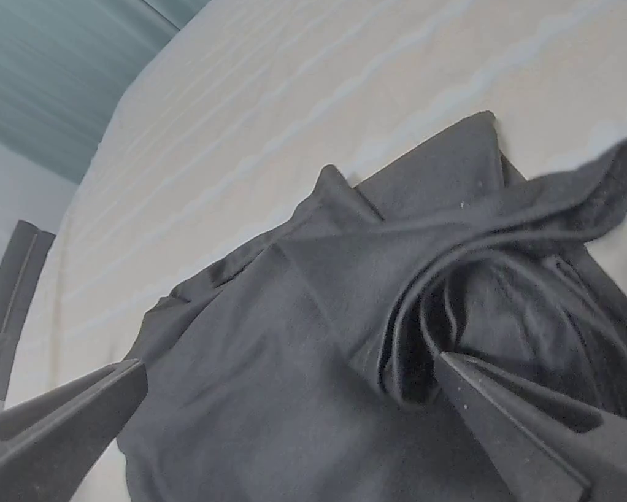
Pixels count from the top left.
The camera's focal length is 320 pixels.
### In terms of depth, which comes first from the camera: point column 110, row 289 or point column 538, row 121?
point column 538, row 121

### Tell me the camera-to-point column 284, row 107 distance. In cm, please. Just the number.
27.6

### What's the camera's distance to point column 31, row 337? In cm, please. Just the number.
57.6

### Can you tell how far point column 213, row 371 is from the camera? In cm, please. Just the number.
17.5

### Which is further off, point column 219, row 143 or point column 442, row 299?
point column 219, row 143

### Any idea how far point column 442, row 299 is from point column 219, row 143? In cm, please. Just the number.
29.8

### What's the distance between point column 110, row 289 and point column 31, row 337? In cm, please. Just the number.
46.9

